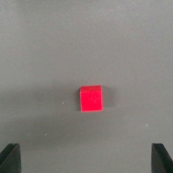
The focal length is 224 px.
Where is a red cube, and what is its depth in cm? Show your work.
Pixel: (91, 98)
Edges: (90, 86), (92, 111)
Apparent size = sqrt((92 - 90)^2 + (111 - 86)^2) = 25 px
Physical size: about 4.3 cm
Distance from the camera = focal length * physical size / apparent size = 224 * 4.3 / 25 = 38.5 cm
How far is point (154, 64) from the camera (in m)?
0.395
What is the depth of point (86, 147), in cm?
41.9
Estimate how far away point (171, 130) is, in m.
0.418
